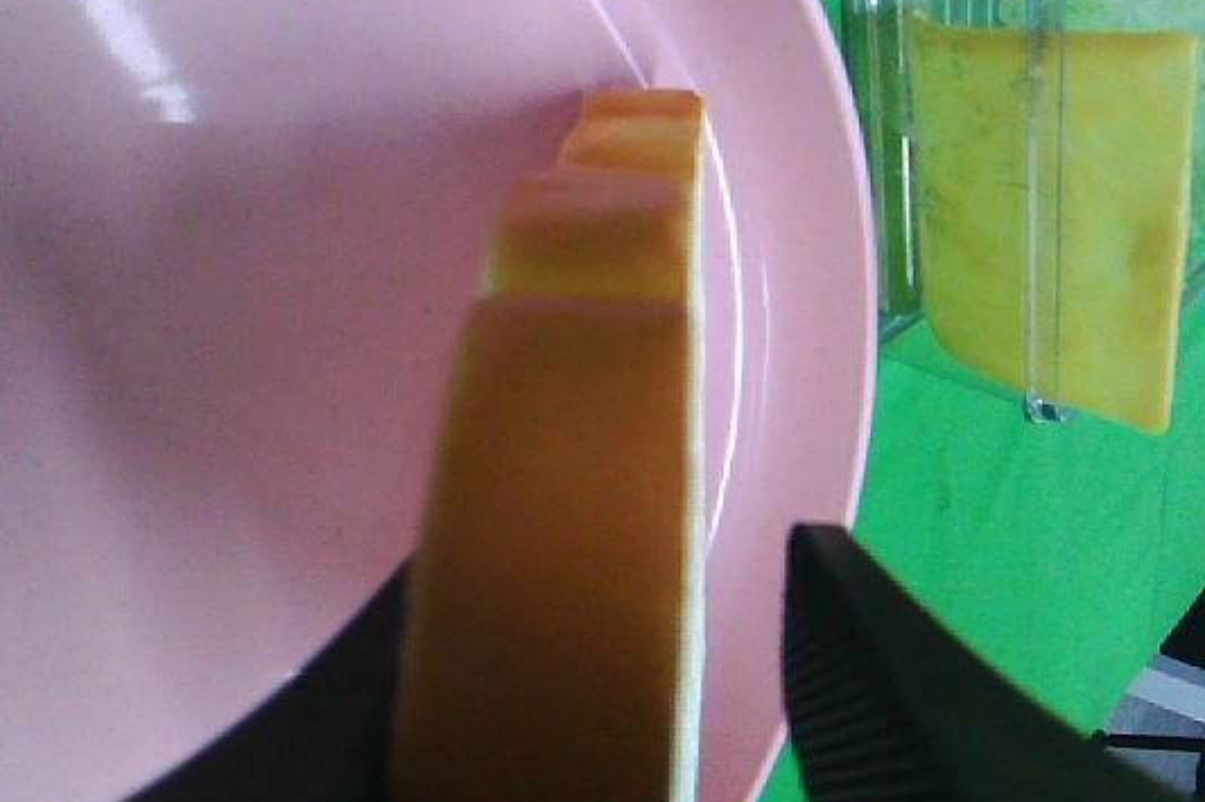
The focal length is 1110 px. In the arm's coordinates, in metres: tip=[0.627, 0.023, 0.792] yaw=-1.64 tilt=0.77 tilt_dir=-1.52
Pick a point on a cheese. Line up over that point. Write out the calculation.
Cheese: pixel (1093, 342)
Where the gripper would land: (328, 442)
Error right in the picture ≈ 0.145 m
Error up in the picture ≈ -0.002 m
Picture right, in the arm's axes = (cos(yaw), sin(yaw)) = (cos(-1.64), sin(-1.64)) = (-0.069, -0.998)
Picture up, in the arm's axes = (-sin(yaw), cos(yaw)) = (0.998, -0.069)
Move = error right * picture right + error up * picture up = 0.145 * (-0.069, -0.998) + (-0.002) * (0.998, -0.069) = (-0.012, -0.145) m
New position = tip + move = (0.627, 0.023) + (-0.012, -0.145) = (0.615, -0.122) m
Distance to move = sqrt((-0.012)^2 + (-0.145)^2) = 0.145 m
Lined up before moving (within 0.02 m)? 0.145 >= 0.02, so no
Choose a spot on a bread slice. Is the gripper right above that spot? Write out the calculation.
Bread slice: pixel (545, 724)
Where the gripper would land: (328, 442)
Error right in the picture ≈ -0.038 m (as if seen from straight overhead; perspective puts the point's pixel right of the landing spot)
Error up in the picture ≈ 0.020 m (as if seen from straight overhead; perspective puts the point's pixel below the landing spot)
Picture right, in the arm's axes = (cos(yaw), sin(yaw)) = (cos(-1.64), sin(-1.64)) = (-0.069, -0.998)
Picture up, in the arm's axes = (-sin(yaw), cos(yaw)) = (0.998, -0.069)
Move = error right * picture right + error up * picture up = -0.038 * (-0.069, -0.998) + 0.020 * (0.998, -0.069) = (0.023, 0.037) m
New position = tip + move = (0.627, 0.023) + (0.023, 0.037) = (0.650, 0.060) m
Distance to move = sqrt(0.023^2 + 0.037^2) = 0.044 m
Lined up (within 0.02 m)? 0.044 >= 0.02, so no
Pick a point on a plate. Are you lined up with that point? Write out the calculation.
Plate: pixel (238, 71)
Where the gripper would land: (328, 442)
Error right in the picture ≈ -0.010 m
Error up in the picture ≈ 0.053 m
Picture right, in the arm's axes = (cos(yaw), sin(yaw)) = (cos(-1.64), sin(-1.64)) = (-0.069, -0.998)
Picture up, in the arm's axes = (-sin(yaw), cos(yaw)) = (0.998, -0.069)
Move = error right * picture right + error up * picture up = -0.010 * (-0.069, -0.998) + 0.053 * (0.998, -0.069) = (0.054, 0.006) m
New position = tip + move = (0.627, 0.023) + (0.054, 0.006) = (0.681, 0.029) m
Distance to move = sqrt(0.054^2 + 0.006^2) = 0.054 m
Lined up (within 0.02 m)? 0.054 >= 0.02, so no
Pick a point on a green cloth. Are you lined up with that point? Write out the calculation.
Green cloth: pixel (1056, 543)
Where the gripper would land: (328, 442)
Error right in the picture ≈ 0.280 m
Error up in the picture ≈ -0.115 m
Picture right, in the arm's axes = (cos(yaw), sin(yaw)) = (cos(-1.64), sin(-1.64)) = (-0.069, -0.998)
Picture up, in the arm's axes = (-sin(yaw), cos(yaw)) = (0.998, -0.069)
Move = error right * picture right + error up * picture up = 0.280 * (-0.069, -0.998) + (-0.115) * (0.998, -0.069) = (-0.134, -0.272) m
New position = tip + move = (0.627, 0.023) + (-0.134, -0.272) = (0.493, -0.249) m
Distance to move = sqrt((-0.134)^2 + (-0.272)^2) = 0.303 m
Lined up (within 0.02 m)? 0.303 >= 0.02, so no
